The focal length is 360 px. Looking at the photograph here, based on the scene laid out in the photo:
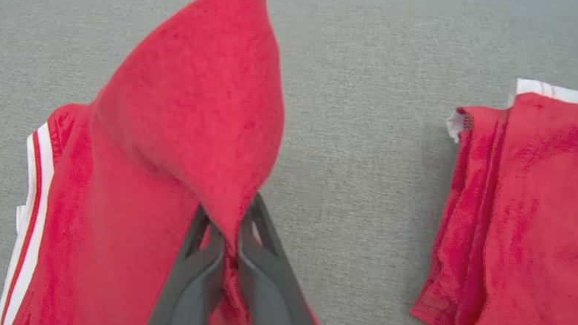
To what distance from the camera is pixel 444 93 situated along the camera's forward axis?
28.1 cm

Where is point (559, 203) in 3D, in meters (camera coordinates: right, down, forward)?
(0.127, 0.020, 0.193)

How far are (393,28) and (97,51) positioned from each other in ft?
0.829

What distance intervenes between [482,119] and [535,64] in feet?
0.426

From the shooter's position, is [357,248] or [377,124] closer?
[357,248]

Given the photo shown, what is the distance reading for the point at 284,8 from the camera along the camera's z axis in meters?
0.334

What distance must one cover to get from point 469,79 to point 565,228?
0.136 m

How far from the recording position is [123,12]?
12.97 inches

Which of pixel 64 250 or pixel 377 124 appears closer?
pixel 64 250

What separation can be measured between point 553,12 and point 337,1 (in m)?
0.178

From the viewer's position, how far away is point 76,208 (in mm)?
193

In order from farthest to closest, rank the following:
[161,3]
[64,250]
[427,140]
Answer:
[161,3], [427,140], [64,250]

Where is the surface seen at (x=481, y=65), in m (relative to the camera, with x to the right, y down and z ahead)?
(0.142, -0.072, 0.297)

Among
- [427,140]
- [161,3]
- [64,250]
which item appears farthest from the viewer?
[161,3]

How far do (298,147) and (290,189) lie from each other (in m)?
0.032

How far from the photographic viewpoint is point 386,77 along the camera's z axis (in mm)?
287

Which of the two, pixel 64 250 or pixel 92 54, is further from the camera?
pixel 92 54

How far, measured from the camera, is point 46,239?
0.191 m

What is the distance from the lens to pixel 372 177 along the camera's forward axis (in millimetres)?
243

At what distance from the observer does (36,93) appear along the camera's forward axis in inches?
10.69

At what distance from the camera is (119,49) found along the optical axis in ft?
0.986

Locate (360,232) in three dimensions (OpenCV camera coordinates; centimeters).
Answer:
(4.1, 4.2, 22.6)

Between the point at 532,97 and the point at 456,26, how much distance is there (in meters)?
0.136
